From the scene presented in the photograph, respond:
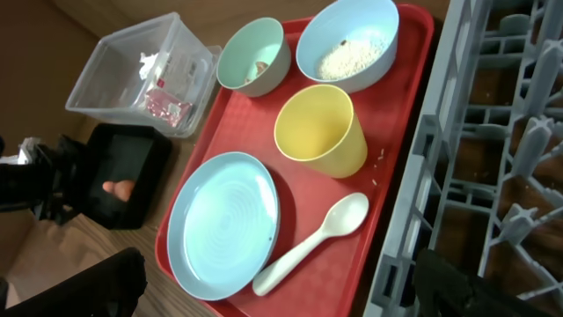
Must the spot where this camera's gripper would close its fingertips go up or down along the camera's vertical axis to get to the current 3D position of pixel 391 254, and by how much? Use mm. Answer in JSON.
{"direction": "down", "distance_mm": 23}

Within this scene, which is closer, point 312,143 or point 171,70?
point 312,143

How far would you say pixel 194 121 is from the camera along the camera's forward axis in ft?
1.629

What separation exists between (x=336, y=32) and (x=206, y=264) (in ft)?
1.116

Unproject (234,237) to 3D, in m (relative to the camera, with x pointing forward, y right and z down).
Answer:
(0.356, -0.055, 0.099)

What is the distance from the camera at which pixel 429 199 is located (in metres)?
0.241

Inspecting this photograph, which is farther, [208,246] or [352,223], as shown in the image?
[208,246]

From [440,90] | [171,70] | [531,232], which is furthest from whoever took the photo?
[171,70]

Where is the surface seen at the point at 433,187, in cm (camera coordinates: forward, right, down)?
(22.3, 12.1, 2.4)

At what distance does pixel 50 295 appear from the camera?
0.202 ft

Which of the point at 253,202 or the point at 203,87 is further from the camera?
the point at 203,87

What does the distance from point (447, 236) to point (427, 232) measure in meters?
0.018

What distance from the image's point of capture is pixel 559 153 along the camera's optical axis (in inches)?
8.25

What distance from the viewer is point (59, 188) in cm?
41.7

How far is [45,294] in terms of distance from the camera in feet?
0.203

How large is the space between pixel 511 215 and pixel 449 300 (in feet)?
0.403

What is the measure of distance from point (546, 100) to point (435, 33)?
5.71 inches

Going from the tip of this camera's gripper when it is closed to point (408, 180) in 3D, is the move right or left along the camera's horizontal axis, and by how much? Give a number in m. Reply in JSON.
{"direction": "right", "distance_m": 0.082}

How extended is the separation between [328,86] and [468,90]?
0.411 feet

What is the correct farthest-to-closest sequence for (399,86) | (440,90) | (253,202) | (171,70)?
(171,70) → (253,202) → (399,86) → (440,90)

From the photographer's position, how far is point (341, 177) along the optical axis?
302mm

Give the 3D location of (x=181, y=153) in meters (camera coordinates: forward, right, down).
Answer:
(0.489, -0.166, -0.007)

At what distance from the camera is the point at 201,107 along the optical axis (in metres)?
0.502

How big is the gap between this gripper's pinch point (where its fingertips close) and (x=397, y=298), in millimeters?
134

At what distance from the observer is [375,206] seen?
0.270 m

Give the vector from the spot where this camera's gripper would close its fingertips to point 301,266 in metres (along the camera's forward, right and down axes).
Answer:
(0.204, 0.024, 0.079)

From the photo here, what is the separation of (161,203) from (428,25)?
1.473 ft
